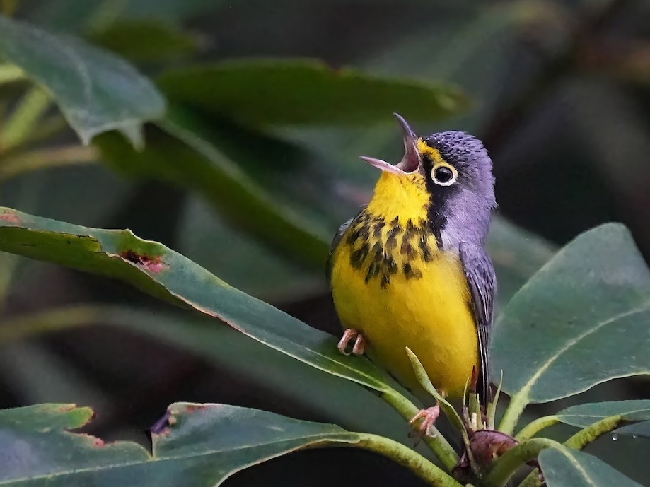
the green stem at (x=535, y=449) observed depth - 31.7 cm
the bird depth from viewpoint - 39.8 cm
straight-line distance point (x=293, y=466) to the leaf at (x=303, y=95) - 18.1 cm
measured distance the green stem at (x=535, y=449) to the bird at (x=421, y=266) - 9.7 cm
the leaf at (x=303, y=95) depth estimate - 44.3 cm
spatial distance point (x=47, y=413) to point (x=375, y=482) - 24.6 cm
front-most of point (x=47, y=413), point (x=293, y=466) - Point (x=47, y=413)
